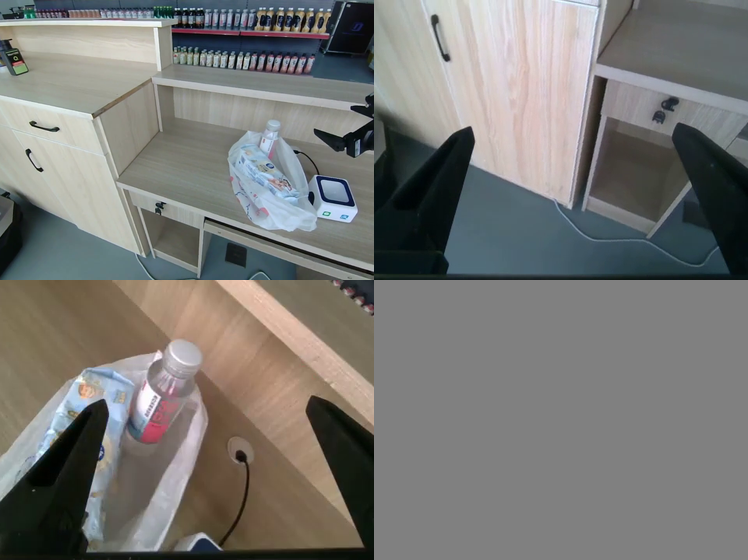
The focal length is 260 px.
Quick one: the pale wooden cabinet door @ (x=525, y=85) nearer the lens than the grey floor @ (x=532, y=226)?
Yep
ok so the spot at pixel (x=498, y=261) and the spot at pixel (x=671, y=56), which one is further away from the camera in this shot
spot at pixel (x=498, y=261)
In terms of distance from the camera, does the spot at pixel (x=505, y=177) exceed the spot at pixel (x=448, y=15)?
Yep
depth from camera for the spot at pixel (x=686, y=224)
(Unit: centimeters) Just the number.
99.3
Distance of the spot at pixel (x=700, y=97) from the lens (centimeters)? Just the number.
49.0
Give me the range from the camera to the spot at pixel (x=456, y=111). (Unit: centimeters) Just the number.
81.3
